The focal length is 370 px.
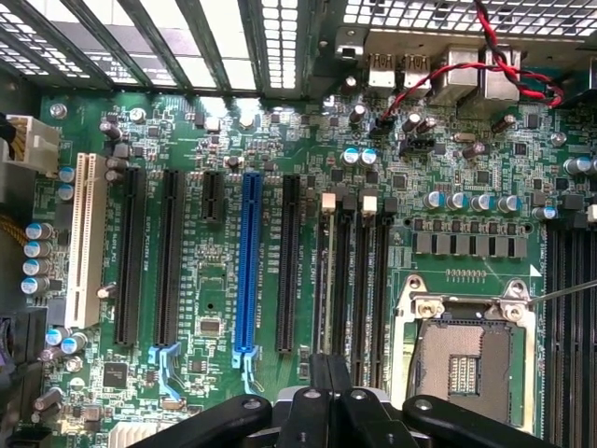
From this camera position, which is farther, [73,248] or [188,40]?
[73,248]

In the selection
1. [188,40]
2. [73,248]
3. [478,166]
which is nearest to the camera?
[188,40]

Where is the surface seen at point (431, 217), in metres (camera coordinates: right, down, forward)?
(0.072, -0.006, 0.197)

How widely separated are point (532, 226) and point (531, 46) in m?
0.091

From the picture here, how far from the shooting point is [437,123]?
0.654 feet

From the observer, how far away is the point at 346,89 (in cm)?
19.2

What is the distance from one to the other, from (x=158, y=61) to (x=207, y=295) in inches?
4.55

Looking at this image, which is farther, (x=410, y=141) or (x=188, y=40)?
(x=410, y=141)

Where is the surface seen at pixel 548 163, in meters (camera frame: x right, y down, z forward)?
(0.138, -0.035, 0.200)

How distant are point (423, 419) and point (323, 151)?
0.458ft

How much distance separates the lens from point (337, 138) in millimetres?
198

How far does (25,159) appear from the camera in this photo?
169 millimetres

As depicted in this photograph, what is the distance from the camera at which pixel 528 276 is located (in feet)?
0.645

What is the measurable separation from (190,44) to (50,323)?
15.3 centimetres

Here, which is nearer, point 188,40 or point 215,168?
point 188,40

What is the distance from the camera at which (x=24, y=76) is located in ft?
0.600

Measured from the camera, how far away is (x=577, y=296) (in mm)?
193

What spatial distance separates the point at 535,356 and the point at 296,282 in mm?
135

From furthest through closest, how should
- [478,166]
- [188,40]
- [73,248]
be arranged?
[478,166], [73,248], [188,40]

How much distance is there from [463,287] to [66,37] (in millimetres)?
218

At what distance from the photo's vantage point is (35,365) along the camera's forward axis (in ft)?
0.586

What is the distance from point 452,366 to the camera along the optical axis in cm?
19.3

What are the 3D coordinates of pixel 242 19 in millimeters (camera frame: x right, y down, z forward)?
(-20, -74, 128)
